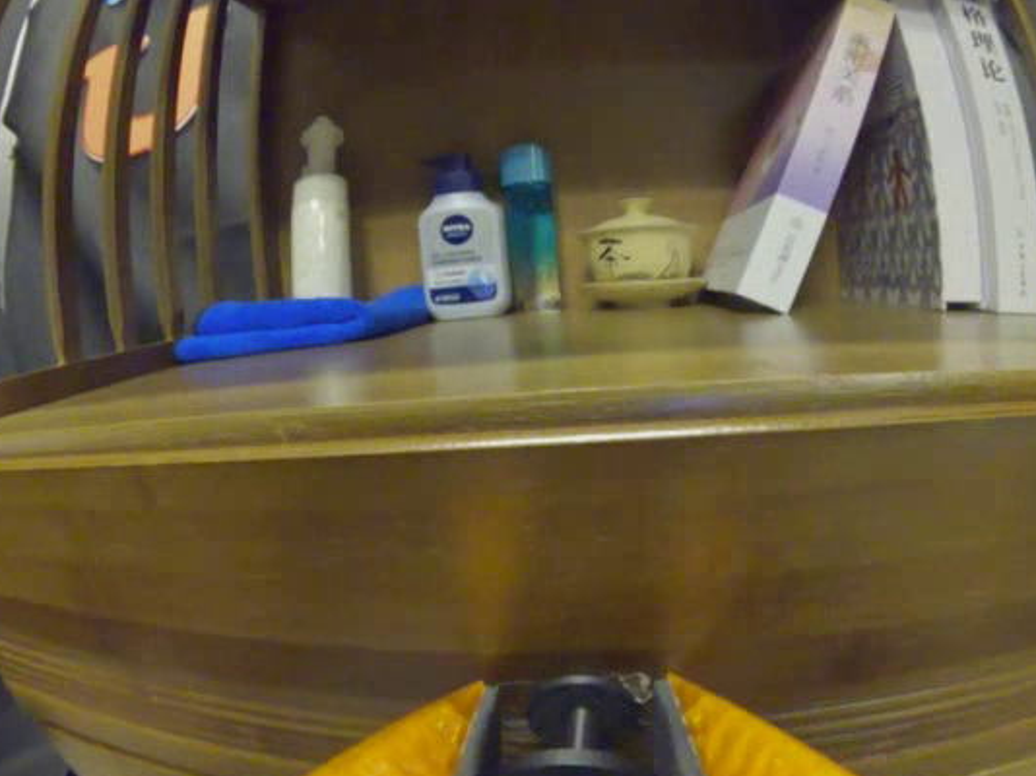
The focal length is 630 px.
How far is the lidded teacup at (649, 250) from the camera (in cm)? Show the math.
Physical size ≈ 7.0 cm
Opposite edges: (586, 254), (695, 248)
Apparent size = √((695 − 586)² + (254 − 248)²) = 109 px
Distance = focal length × physical size / apparent size = 630 × 7.0 / 109 = 40.5 cm
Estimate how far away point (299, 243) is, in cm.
40.8
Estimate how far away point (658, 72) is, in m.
0.40
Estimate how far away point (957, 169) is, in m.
0.26
